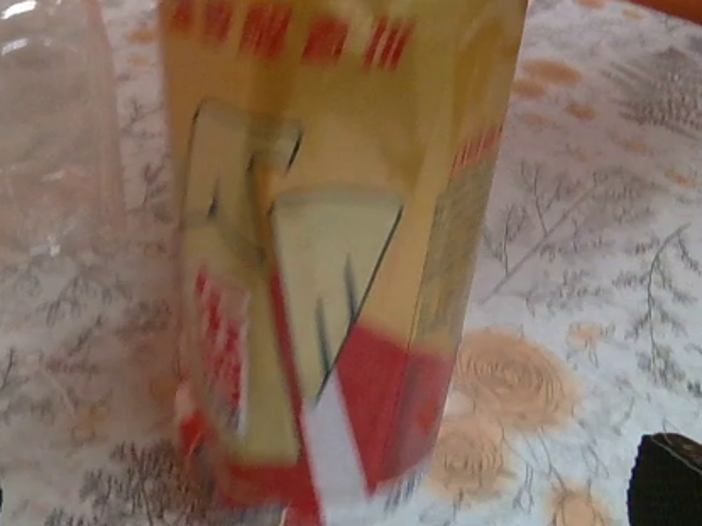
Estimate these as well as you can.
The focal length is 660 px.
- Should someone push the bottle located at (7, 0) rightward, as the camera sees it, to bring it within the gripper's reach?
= yes
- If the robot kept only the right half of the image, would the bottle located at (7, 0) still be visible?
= no
